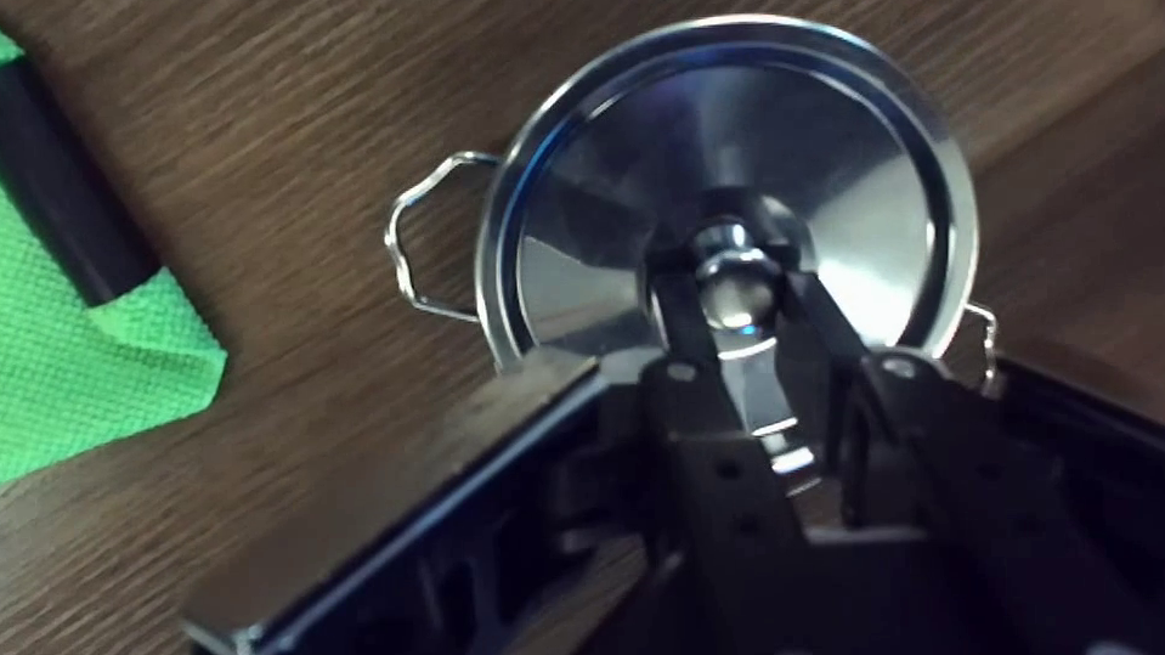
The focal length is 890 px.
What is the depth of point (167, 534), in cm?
22.0
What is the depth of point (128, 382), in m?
0.194
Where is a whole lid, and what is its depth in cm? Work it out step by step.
Pixel: (752, 107)
Edges: (488, 198), (970, 188)
Size in pixels = √((970 − 488)² + (198 − 188)²) = 482 px
Real size ≈ 9.5 cm
Distance from the camera = focal length × real size / size in pixels = 890 × 9.5 / 482 = 17.5 cm
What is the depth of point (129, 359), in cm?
19.5
